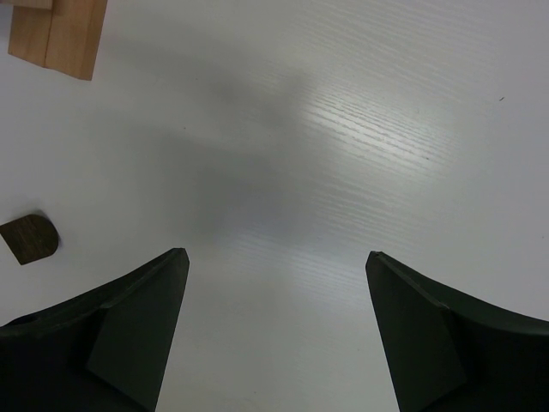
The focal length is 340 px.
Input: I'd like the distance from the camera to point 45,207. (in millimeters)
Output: 267 millimeters, roughly.
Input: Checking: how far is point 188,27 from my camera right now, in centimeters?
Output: Close to 22.7 centimeters.
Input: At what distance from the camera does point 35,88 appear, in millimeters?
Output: That's 241 millimeters.
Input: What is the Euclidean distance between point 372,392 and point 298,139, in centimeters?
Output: Around 24.1 centimeters, point to point.
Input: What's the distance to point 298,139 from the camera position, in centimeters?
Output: Approximately 24.7 centimeters.
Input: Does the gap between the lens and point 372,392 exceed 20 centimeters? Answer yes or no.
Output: Yes.
